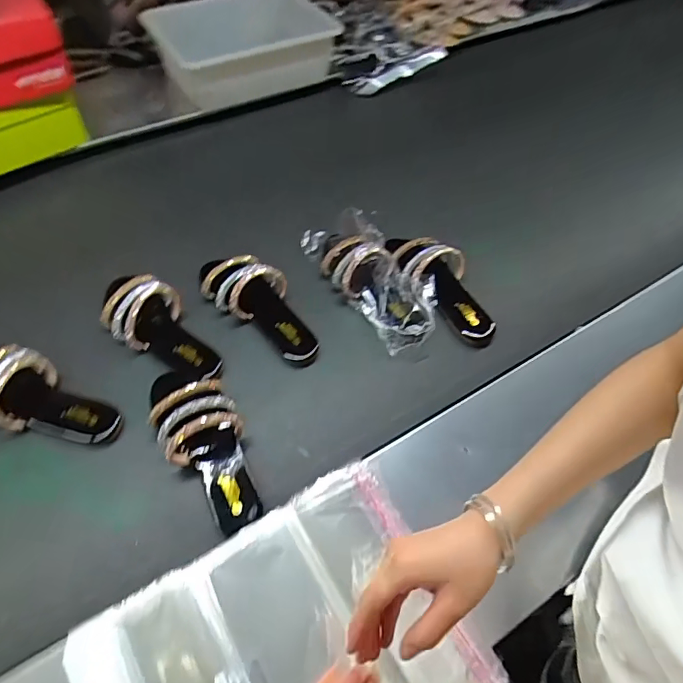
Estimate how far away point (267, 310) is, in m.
0.714
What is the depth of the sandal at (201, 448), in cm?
62.2
